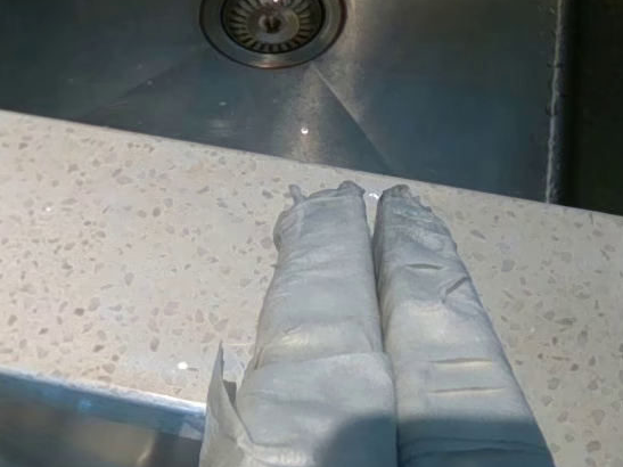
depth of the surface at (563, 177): 47.3cm
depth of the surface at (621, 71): 41.2cm
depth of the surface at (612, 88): 42.0cm
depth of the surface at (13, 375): 21.6cm
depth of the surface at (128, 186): 24.9cm
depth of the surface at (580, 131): 45.9cm
